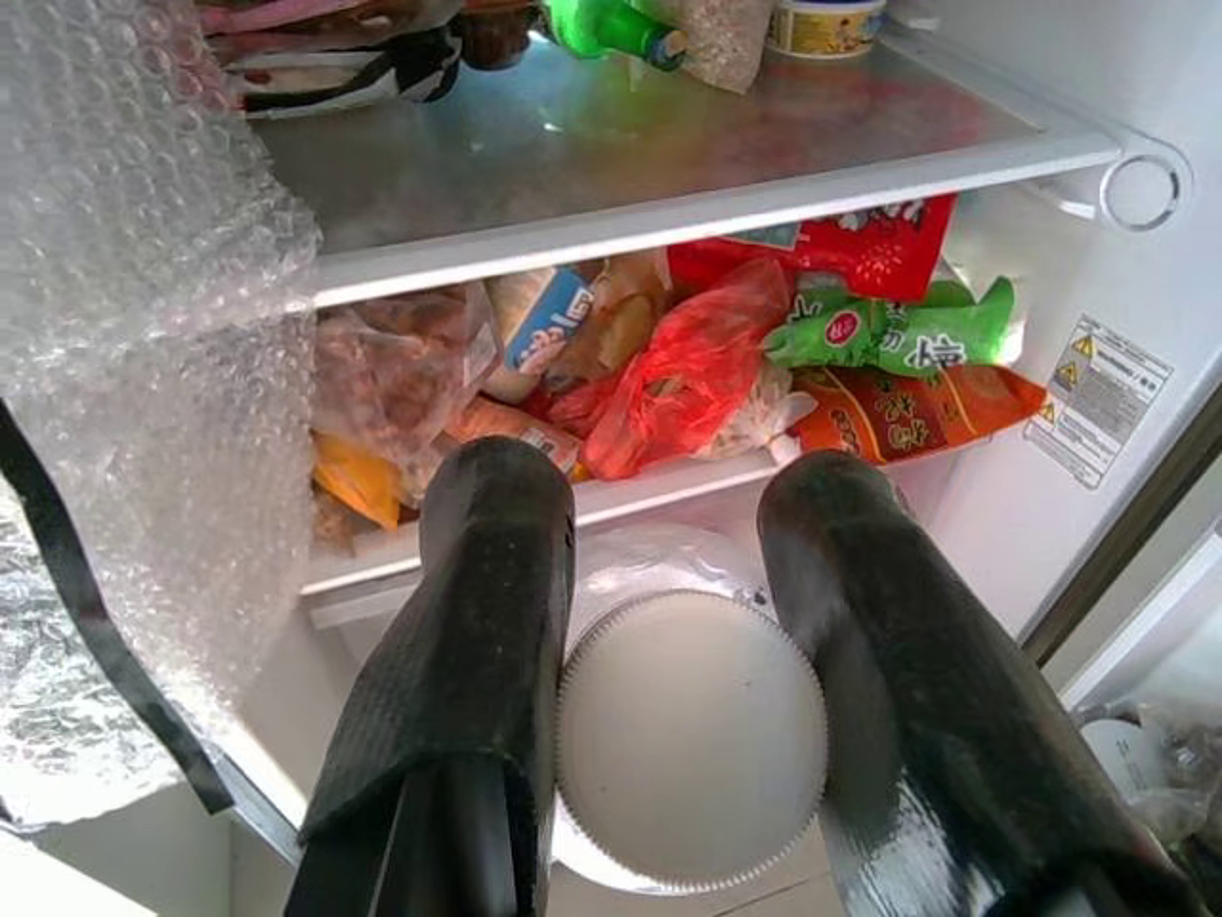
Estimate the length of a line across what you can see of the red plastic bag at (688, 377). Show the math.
Actual size ≈ 18.0 cm
Edge pixels: (583, 460), (789, 298)
Size in pixels = √((789 - 583)² + (460 - 298)²) = 262 px
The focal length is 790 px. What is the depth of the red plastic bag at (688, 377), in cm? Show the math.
Depth = focal length × actual size / size in pixels = 790 × 18.0 / 262 = 54.3 cm
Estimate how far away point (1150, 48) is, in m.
0.451
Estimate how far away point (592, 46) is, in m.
0.569
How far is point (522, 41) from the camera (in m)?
0.576
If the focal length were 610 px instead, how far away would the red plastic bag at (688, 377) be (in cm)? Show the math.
Depth = focal length × actual size / size in pixels = 610 × 18.0 / 262 = 41.9 cm
